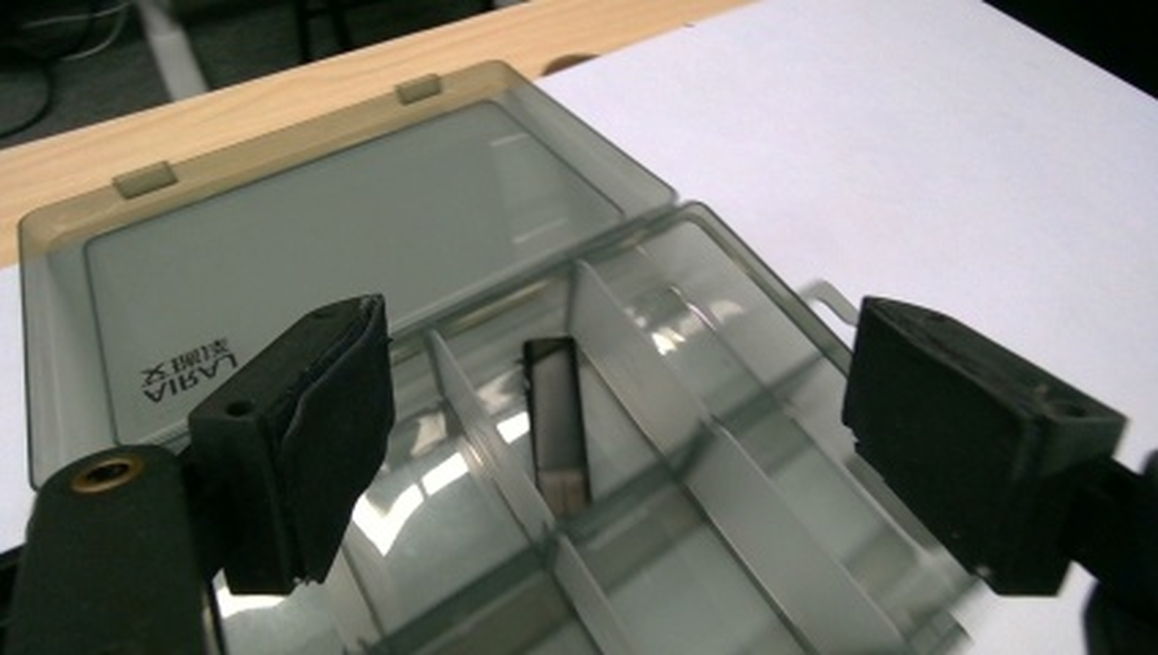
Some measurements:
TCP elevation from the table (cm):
8.2
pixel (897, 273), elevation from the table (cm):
0.0
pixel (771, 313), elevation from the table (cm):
3.3
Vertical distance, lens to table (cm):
18.0
